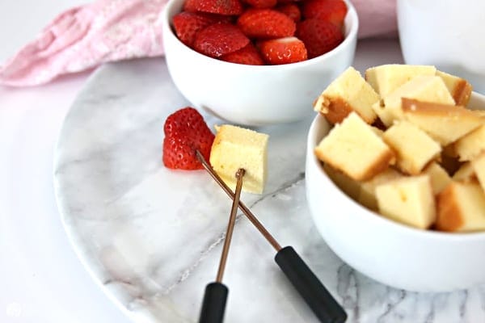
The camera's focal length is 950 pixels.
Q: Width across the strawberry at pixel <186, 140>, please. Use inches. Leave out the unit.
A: 0.9
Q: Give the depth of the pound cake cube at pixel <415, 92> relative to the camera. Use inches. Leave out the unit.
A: 16.0
